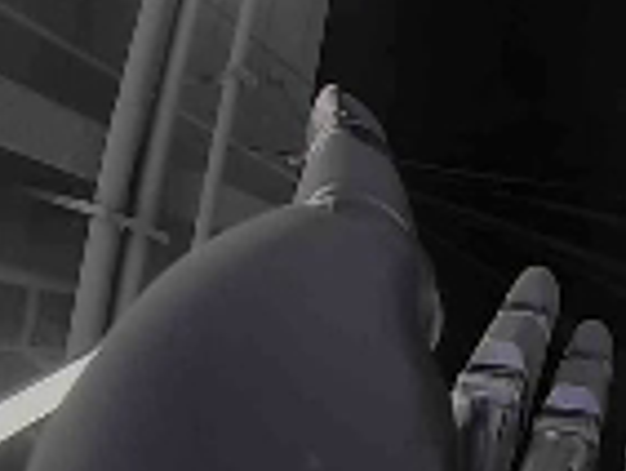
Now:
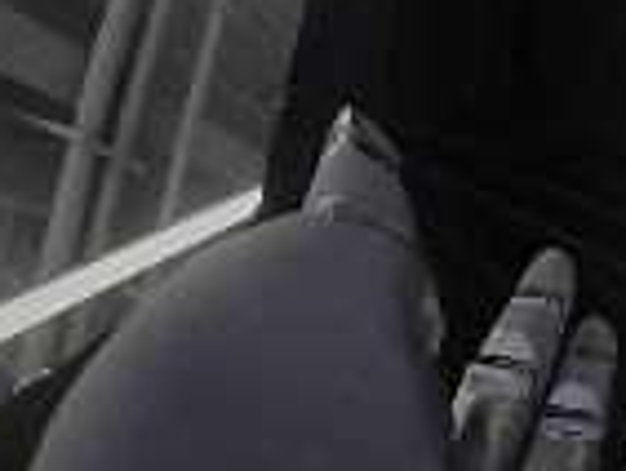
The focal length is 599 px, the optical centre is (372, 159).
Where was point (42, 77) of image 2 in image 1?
[62, 156]
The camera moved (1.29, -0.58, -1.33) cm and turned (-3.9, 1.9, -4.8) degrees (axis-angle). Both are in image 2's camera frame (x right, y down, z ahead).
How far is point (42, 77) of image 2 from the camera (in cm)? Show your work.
Match in image 1: (62, 156)
Lens distortion: too large to triangulate
Depth by eye ≈ 209.2 cm
